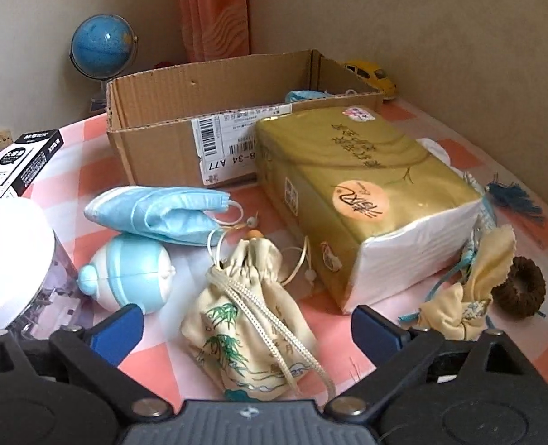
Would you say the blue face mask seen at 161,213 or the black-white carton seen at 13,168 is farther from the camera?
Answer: The black-white carton.
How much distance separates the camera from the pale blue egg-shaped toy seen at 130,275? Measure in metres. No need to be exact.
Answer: Approx. 0.16 metres.
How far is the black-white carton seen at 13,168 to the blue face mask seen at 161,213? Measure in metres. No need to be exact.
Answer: Approx. 0.26 metres.
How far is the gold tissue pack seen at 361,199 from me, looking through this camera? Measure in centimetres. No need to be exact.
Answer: Approx. 16 centimetres.
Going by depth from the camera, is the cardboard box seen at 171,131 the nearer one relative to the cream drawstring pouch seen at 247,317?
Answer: No.
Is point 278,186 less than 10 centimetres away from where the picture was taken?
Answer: No.
